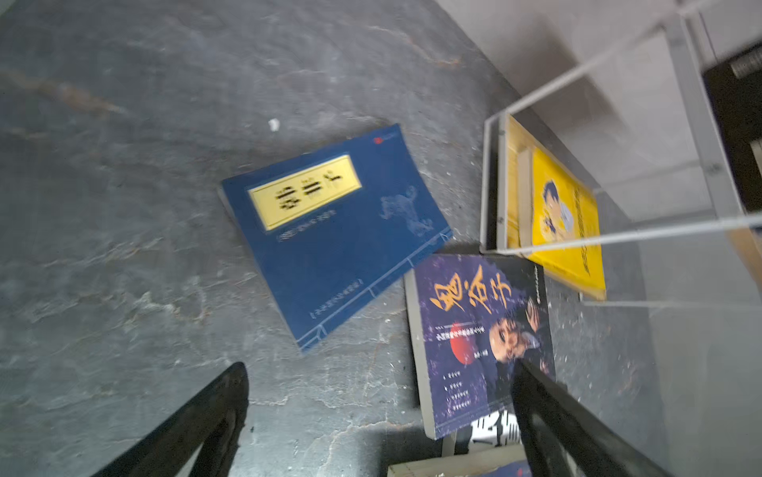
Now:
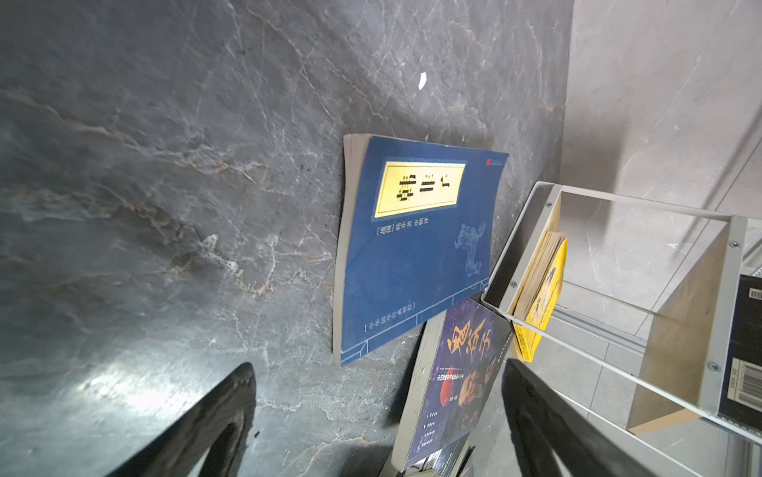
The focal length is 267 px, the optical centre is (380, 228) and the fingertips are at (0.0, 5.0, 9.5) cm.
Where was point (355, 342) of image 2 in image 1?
[307, 330]
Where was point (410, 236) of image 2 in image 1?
[320, 230]
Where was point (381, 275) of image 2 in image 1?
[306, 269]
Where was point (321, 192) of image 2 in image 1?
[220, 234]
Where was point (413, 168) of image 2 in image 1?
[283, 183]
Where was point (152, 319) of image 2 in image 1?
[125, 357]
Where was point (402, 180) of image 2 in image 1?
[277, 195]
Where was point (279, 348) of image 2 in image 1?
[240, 354]
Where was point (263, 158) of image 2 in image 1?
[161, 233]
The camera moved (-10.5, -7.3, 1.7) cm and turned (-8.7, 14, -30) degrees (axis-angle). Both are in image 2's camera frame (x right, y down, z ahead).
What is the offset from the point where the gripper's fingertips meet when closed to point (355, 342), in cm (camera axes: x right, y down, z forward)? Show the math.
Match in image 1: (307, 330)
Lens distortion: small
With the camera's turn undone = (307, 330) rotated by (8.7, -14, 30) degrees = (201, 226)
Parallax in x = 201 - 355 = -154 px
Pixels from centre = 201 - 380 = -179 px
Depth = (focal length · move right - pixels from centre · move ahead) / parallax = (267 · (-10.5) - (-179) · 1.7) / (-154) = (-2803.5 - (-304.3)) / (-154) = -2499.2 / (-154) = 16.2 cm
Right of the camera ≈ -1.5 cm
Down from the camera ≈ 6.5 cm
Offset = (right, down, depth) - fingertips = (-1.5, 6.5, 16.2) - (0.0, 5.0, 9.5) = (-1.5, 1.5, 6.7) cm
Between the fingers? no
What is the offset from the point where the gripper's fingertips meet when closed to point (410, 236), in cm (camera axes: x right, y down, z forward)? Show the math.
Match in image 1: (320, 230)
Lens distortion: small
With the camera's turn undone = (320, 230) rotated by (8.7, -14, 30) degrees = (266, 137)
Parallax in x = 266 - 410 = -144 px
Pixels from centre = 266 - 380 = -114 px
Depth = (focal length · move right - pixels from centre · move ahead) / parallax = (267 · (-10.5) - (-114) · 1.7) / (-144) = (-2803.5 - (-193.8)) / (-144) = -2609.7 / (-144) = 18.1 cm
Right of the camera = (x - centre x) · depth / focal length = (410 - 380) · 18.1 / 267 = 2.0 cm
Down from the camera = (y - centre y) · depth / focal length = (236 - 228) · 18.1 / 267 = 0.5 cm
Offset = (right, down, depth) - fingertips = (2.0, 0.5, 18.1) - (0.0, 5.0, 9.5) = (2.0, -4.5, 8.6) cm
Between the fingers? no
